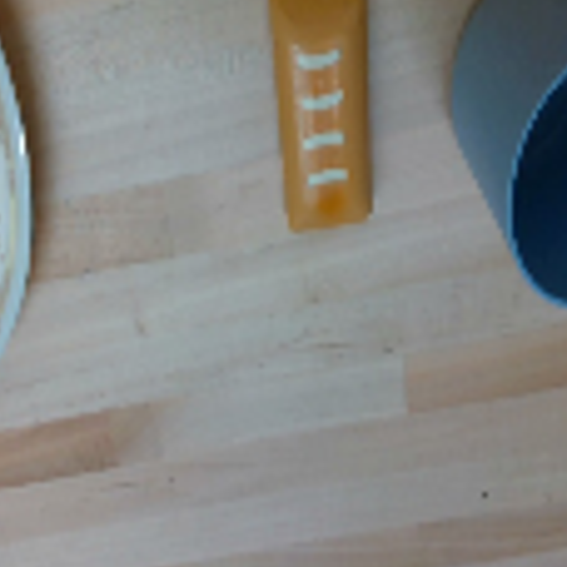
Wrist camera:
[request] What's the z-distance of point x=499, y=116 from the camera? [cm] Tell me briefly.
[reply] Roughly 25.5 centimetres from the viewpoint.
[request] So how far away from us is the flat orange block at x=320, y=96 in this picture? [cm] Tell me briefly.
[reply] Around 29.6 centimetres.
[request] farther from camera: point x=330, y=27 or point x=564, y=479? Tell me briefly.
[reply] It would be point x=564, y=479.
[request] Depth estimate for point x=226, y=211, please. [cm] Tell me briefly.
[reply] About 34.0 centimetres.
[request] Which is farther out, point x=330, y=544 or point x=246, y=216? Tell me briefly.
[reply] Looks like point x=330, y=544.
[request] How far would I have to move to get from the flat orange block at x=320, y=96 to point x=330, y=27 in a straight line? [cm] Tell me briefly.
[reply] Roughly 2.4 centimetres.
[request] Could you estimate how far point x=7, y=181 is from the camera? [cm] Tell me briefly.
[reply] Approximately 32.0 centimetres.
